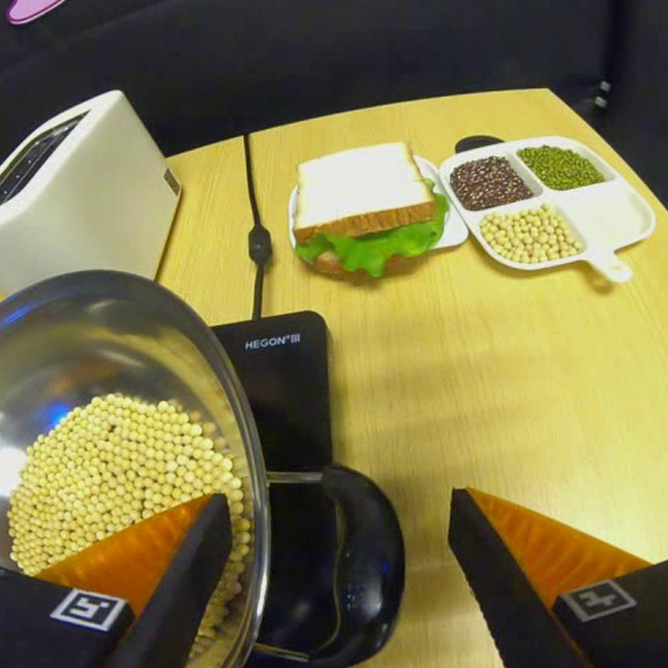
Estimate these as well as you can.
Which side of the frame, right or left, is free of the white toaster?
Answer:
right
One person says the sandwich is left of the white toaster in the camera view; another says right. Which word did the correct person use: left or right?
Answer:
right
